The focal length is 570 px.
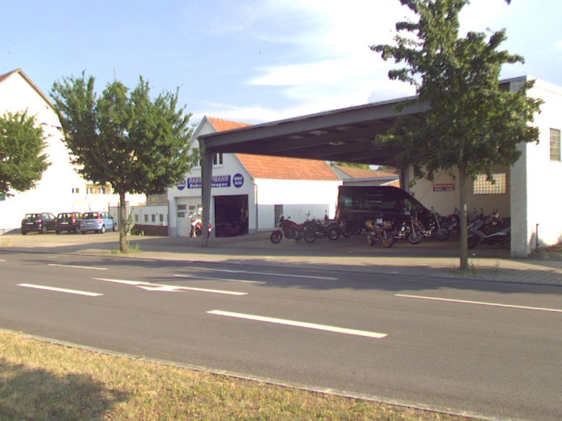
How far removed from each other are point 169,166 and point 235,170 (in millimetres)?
13740

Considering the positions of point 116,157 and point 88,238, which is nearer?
point 116,157

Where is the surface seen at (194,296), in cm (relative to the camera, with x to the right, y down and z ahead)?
(-167, 161, 1096)

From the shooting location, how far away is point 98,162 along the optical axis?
22.8 meters

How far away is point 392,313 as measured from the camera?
8.94 m

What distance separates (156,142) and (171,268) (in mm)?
6304

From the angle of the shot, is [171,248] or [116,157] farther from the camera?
[171,248]

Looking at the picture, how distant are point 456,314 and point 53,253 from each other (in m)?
20.8

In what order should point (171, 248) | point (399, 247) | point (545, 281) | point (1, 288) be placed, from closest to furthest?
point (1, 288)
point (545, 281)
point (399, 247)
point (171, 248)

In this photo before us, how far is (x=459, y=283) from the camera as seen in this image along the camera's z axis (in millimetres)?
12864

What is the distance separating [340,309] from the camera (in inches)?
369

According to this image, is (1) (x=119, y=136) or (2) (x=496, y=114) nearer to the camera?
(2) (x=496, y=114)

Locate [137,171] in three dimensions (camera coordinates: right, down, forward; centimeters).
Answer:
(-584, -154, 2292)

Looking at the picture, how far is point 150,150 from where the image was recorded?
21688 millimetres

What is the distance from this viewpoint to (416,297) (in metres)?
10.7

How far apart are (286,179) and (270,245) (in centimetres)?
1444

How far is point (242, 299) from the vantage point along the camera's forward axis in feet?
34.1

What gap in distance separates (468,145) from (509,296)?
4608 millimetres

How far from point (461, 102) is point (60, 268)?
41.3ft

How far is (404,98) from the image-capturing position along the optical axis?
63.9 feet

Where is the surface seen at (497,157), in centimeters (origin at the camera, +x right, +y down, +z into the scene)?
(511, -122, 1416)

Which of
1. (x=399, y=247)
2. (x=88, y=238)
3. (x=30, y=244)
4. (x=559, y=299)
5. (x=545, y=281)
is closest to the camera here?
(x=559, y=299)

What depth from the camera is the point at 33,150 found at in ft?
95.3
